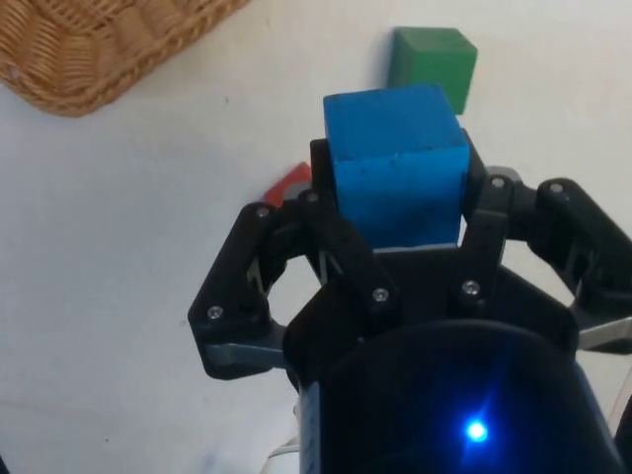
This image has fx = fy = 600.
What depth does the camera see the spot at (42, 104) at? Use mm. Estimated at 390 millimeters.
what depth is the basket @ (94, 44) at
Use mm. 413 millimeters, roughly.
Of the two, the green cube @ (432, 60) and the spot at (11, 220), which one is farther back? I'd go with the spot at (11, 220).
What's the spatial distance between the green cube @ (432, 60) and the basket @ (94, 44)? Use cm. approx 23.3 centimeters
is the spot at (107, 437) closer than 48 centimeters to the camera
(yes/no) No
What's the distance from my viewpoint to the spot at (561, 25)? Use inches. 18.8 inches or so.
